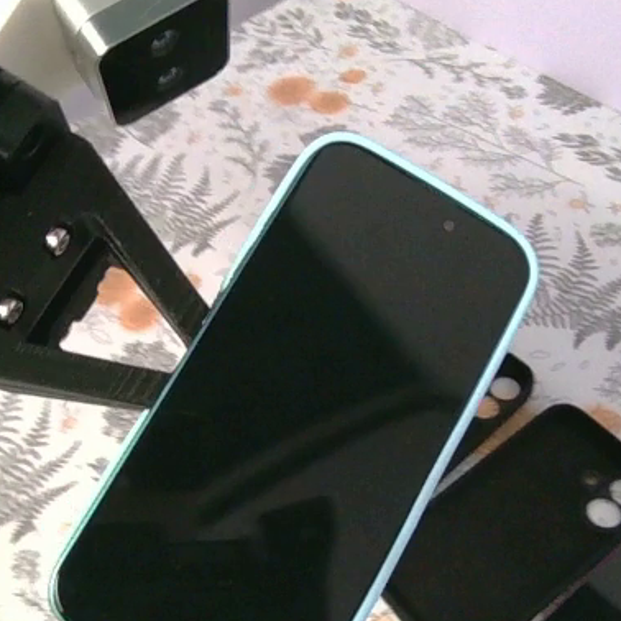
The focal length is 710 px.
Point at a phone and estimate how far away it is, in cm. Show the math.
Location: (243, 533)
Edge pixels: (179, 363), (425, 502)
Size in the image = sqrt((425 - 179)**2 + (502 - 363)**2) = 283 px
Real size ~ 7.2 cm
Depth = focal length * real size / size in the image = 710 * 7.2 / 283 = 18.1 cm
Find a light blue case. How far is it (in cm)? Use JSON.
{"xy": [358, 142], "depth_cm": 19.5}
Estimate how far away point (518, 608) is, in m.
0.341
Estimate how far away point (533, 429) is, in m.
0.392
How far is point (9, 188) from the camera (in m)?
0.169
